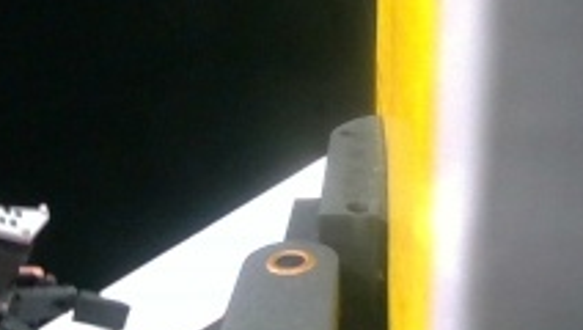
The picture puts pixel [174, 251] at a depth of 0.61 m.
Pixel [372, 259] lies at roughly 0.09 m from the camera.
Of pixel [9, 12] and pixel [295, 188], the lower depth value goes to pixel [295, 188].
The Euclidean distance from pixel [1, 61] to pixel [152, 15] measures 0.32 m.
The distance from the camera to pixel [1, 61] is 1.21 m.
